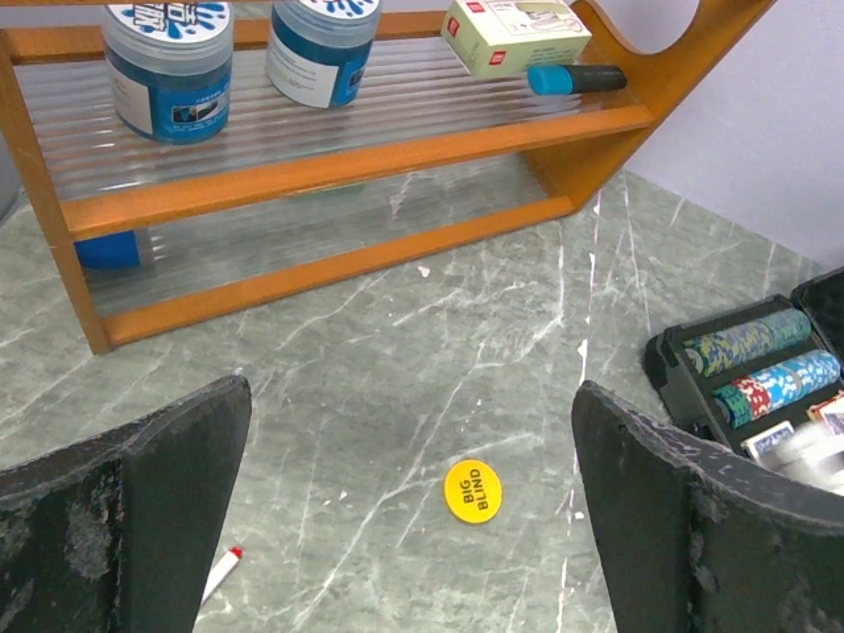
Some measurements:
Question: What's the distance from the claw tips to the yellow button, in centimeters?
Answer: 33.7 centimetres

